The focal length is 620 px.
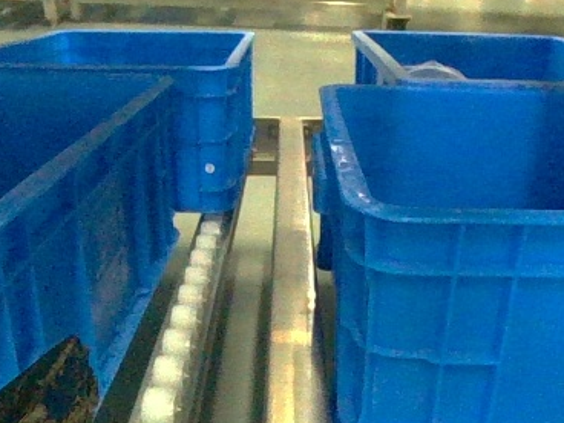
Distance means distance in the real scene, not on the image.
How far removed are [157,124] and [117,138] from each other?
11.7 cm

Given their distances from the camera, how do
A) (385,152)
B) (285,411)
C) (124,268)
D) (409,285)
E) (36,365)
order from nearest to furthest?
1. (36,365)
2. (409,285)
3. (285,411)
4. (124,268)
5. (385,152)

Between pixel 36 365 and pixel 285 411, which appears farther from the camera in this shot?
pixel 285 411

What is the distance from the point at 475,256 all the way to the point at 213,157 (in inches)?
17.33

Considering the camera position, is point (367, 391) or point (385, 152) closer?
point (367, 391)

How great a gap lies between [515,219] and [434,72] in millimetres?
570

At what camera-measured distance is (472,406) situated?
1.025 ft

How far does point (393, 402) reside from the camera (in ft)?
1.036

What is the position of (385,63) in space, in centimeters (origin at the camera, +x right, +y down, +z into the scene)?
(11.6, -16.5, 69.0)

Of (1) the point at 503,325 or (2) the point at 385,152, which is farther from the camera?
(2) the point at 385,152

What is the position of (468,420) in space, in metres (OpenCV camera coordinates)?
(0.097, 0.109, 0.316)

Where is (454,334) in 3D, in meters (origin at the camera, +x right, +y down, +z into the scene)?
(0.083, 0.060, 0.295)

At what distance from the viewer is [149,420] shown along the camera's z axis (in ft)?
1.307

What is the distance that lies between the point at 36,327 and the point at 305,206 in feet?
1.217

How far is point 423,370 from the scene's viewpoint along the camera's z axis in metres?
0.305

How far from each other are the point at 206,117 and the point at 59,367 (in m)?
0.583

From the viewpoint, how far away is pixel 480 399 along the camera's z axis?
310mm

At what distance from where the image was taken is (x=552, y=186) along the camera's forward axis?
61.2 centimetres

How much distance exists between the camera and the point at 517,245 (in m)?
0.275

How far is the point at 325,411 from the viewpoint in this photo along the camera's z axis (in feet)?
1.211

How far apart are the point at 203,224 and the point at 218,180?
5.2 centimetres

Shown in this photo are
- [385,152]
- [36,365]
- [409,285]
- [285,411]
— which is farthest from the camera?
[385,152]

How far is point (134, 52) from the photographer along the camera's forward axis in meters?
1.030
